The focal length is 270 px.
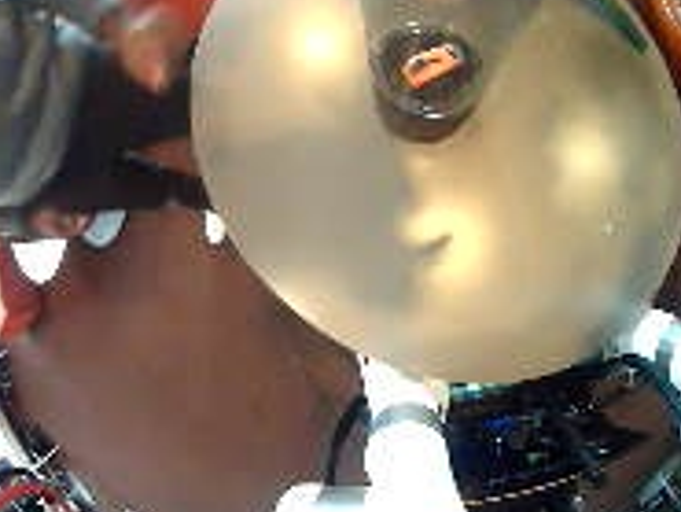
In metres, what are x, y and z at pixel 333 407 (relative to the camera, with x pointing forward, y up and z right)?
(1.214, -0.720, -0.024)

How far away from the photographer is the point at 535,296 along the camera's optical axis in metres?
0.33

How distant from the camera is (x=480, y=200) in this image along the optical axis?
1.065 ft

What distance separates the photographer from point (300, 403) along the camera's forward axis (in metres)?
1.25

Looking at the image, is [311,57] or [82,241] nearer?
[311,57]

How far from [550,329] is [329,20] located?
536mm

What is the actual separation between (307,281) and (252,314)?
97.9cm

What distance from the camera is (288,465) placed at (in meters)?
1.27

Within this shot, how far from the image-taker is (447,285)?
1.121ft

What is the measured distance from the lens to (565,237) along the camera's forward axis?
31.1 cm

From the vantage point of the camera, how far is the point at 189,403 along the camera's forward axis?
1323 millimetres

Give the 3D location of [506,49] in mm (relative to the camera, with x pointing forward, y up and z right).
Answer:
(139, 134, 113)

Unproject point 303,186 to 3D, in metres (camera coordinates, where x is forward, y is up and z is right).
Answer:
(0.354, 0.093, -0.048)

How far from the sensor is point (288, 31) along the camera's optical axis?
332mm

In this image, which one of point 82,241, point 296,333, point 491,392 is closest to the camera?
point 491,392

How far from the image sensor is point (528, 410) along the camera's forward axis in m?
0.39

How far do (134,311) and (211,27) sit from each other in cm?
155.8

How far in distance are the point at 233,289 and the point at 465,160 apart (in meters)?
1.17

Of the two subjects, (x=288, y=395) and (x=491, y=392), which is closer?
(x=491, y=392)

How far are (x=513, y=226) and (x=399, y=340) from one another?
209 mm

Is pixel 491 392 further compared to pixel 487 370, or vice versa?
pixel 491 392

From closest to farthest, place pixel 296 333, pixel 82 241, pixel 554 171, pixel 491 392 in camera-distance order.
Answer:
pixel 554 171
pixel 491 392
pixel 296 333
pixel 82 241

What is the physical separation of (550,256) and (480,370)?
0.18m
